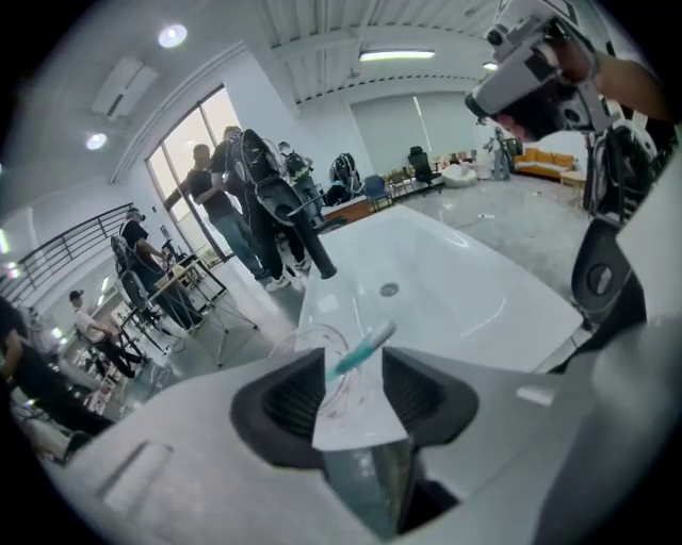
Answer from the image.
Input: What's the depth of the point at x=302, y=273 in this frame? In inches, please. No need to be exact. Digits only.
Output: 64
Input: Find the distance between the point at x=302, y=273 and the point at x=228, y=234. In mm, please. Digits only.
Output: 950
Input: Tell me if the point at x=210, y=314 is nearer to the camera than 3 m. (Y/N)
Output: Y.
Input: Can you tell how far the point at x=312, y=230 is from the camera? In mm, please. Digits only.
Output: 350
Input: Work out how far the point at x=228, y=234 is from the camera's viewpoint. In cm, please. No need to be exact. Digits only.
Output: 153
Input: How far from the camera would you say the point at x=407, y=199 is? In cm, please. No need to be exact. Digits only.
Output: 360
